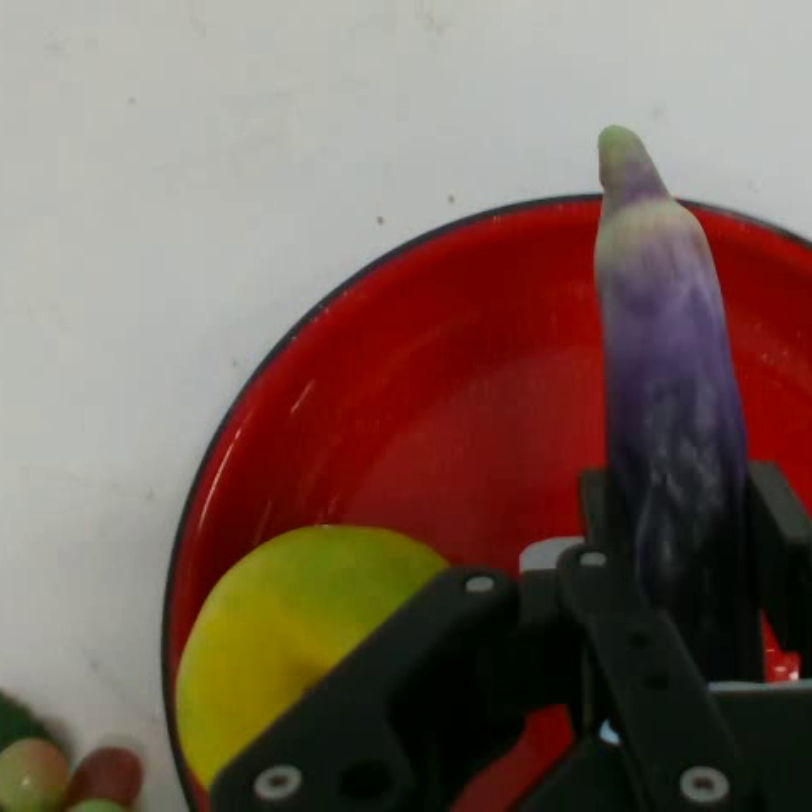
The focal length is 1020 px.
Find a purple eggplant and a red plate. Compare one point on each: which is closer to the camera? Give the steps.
Purple eggplant: at (669, 408), depth ≈ 18.6 cm
Red plate: at (435, 389), depth ≈ 32.5 cm
Depths: 18.6 < 32.5
Closer to the camera: purple eggplant
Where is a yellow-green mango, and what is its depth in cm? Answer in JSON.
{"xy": [290, 635], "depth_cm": 25.0}
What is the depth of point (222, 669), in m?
0.249
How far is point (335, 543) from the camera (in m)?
0.267
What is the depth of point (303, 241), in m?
0.353
